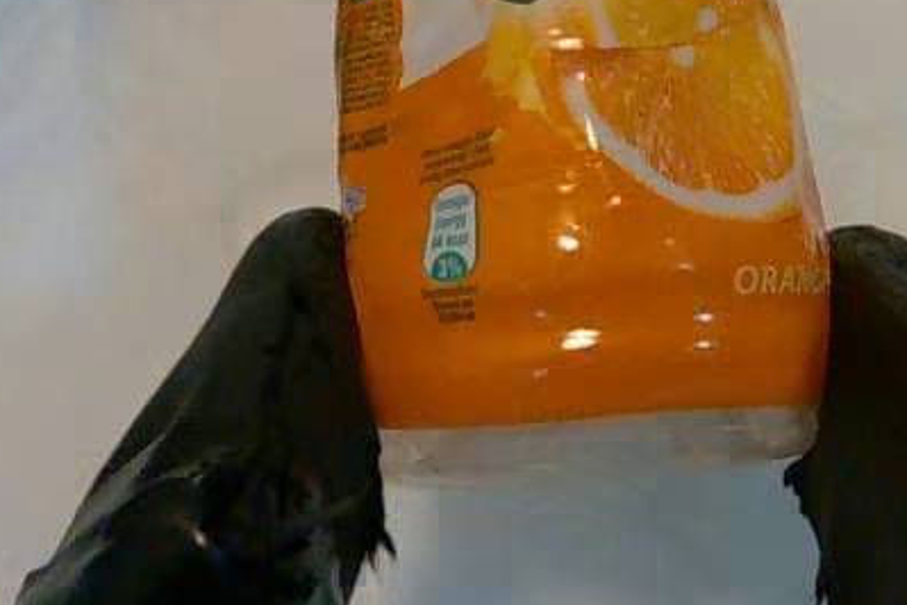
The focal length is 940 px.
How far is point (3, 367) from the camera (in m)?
0.174
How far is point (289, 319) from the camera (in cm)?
7.4
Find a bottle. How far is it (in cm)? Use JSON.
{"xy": [571, 98], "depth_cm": 8.0}
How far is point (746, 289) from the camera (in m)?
0.077
